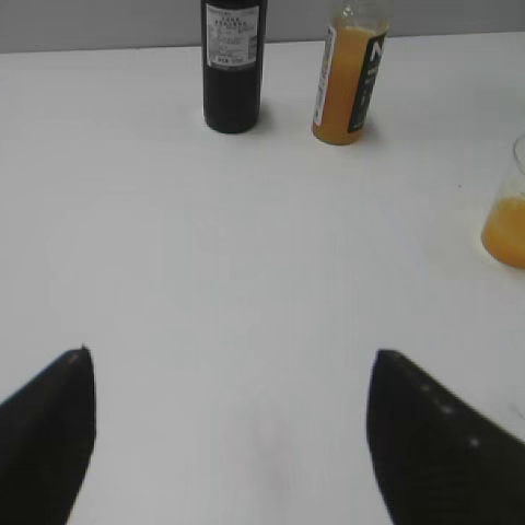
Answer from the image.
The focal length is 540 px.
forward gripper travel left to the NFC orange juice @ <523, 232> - 29 cm
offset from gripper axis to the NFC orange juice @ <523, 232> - 22 cm to the right, then 6 cm down
